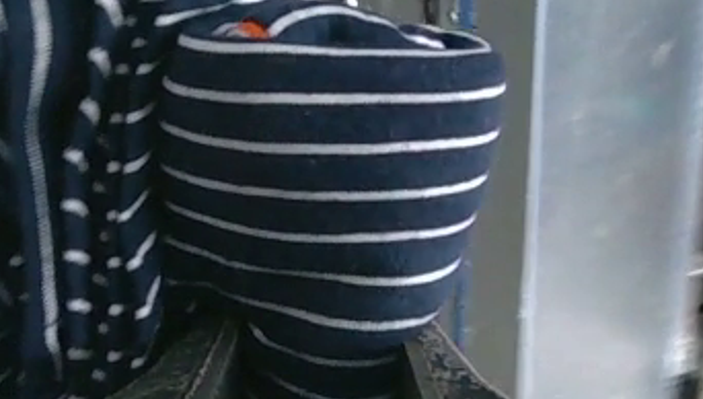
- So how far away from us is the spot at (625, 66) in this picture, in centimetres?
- 42.7 cm
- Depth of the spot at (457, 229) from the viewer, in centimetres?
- 12.3 cm
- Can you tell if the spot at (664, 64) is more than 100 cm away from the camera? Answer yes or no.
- no
